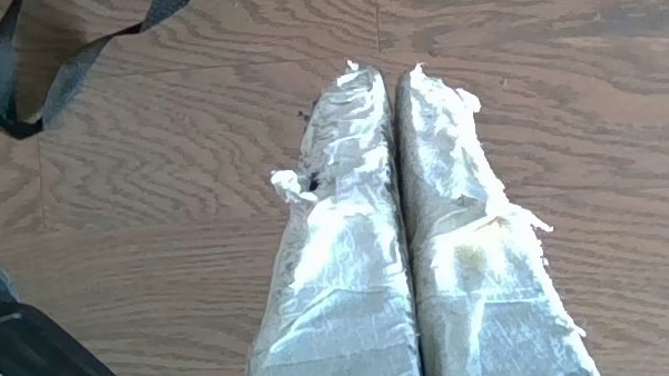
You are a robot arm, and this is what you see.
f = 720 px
If you stretched a string from the surface at (123, 47) straight to the surface at (53, 230), how long would it be? Tell me briefly.
Around 171 mm, point to point.

How far off is the surface at (641, 55) from whoever took this picture? Tell me briefly.
Estimated at 591 mm.

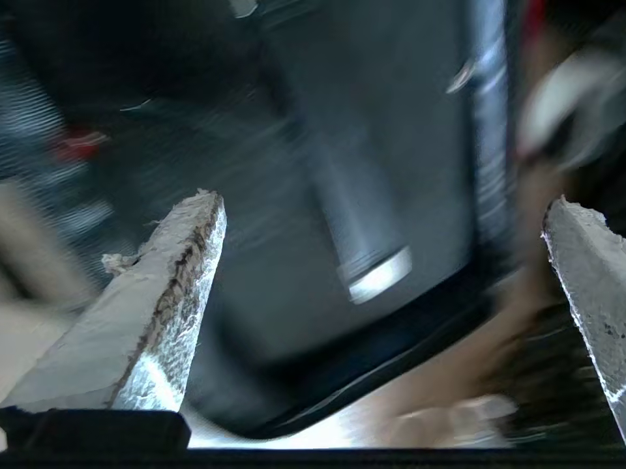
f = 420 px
If you stretched a string from the surface at (511, 34) straight to the surface at (232, 383), how long would it be? Tell me briefly.
Around 228 mm, point to point.

How far off is the surface at (375, 28) from whoever took this picture? Tell me briefly.
Estimated at 169 mm.

